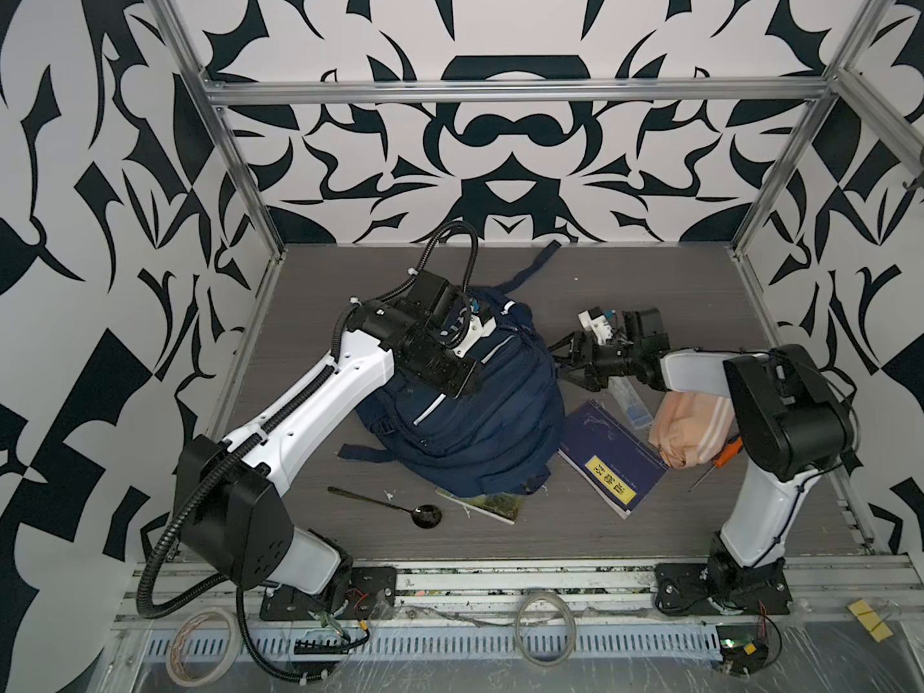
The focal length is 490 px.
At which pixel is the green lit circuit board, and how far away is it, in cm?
(744, 649), 71.3 cm
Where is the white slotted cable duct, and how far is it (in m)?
(621, 641), 0.717 m
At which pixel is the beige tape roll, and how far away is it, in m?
(178, 642), 0.704 m
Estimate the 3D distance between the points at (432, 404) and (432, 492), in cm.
16.4
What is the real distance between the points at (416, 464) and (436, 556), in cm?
15.3
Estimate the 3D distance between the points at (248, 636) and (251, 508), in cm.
45.3
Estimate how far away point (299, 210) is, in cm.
120.1
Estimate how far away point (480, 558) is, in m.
0.80
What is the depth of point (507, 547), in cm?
80.4
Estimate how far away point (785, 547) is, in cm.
64.0
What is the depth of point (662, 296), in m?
1.15
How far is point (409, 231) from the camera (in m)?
1.26
